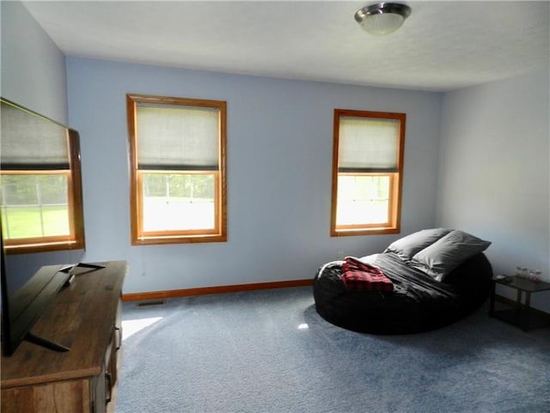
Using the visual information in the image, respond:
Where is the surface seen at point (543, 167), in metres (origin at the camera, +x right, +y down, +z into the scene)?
(2.64, -0.38, 3.38)

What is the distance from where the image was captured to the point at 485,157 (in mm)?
4004

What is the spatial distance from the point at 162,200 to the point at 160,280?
0.87 meters

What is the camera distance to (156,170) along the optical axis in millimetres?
3607

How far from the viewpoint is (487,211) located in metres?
3.98

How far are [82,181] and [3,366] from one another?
2.52m

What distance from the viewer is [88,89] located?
3346mm

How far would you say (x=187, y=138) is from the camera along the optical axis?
3.66 m

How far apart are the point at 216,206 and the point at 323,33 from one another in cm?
211

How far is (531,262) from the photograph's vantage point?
11.5ft

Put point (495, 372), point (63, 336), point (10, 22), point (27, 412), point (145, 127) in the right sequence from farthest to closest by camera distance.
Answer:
1. point (145, 127)
2. point (495, 372)
3. point (10, 22)
4. point (63, 336)
5. point (27, 412)

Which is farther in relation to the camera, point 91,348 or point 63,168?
point 63,168

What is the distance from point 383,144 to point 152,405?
3.75 metres

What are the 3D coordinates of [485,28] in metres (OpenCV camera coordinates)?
(1.51, -1.27, 2.47)

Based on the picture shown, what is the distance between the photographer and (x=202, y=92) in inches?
144

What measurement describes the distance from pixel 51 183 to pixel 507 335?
360 cm

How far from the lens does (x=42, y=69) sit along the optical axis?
2.59 metres

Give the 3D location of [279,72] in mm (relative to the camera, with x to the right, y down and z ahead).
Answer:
(50, -1426, 3678)

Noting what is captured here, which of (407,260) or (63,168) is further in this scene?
(407,260)

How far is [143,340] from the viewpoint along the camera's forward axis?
2836mm

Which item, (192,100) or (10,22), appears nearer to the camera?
(10,22)

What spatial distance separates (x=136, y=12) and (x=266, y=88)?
1787 mm

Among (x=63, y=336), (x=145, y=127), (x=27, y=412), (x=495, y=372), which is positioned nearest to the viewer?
(x=27, y=412)
